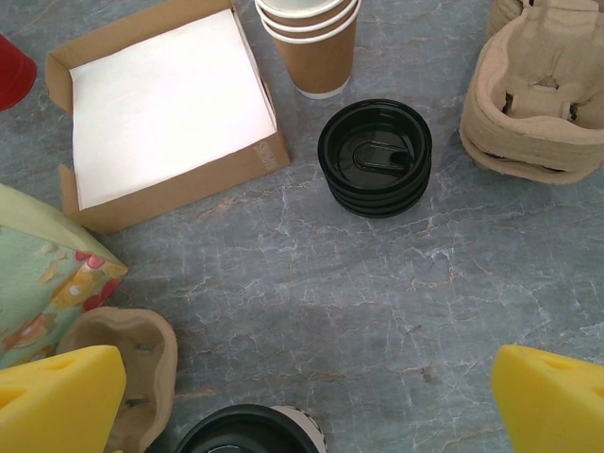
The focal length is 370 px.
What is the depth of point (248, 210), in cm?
36.0
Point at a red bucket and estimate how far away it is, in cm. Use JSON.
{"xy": [17, 68], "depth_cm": 44.8}
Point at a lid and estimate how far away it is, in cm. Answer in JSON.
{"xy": [376, 142], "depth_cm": 31.4}
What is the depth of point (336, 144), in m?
0.314
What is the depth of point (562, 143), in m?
0.239
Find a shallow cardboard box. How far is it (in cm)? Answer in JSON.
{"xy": [262, 158], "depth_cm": 33.9}
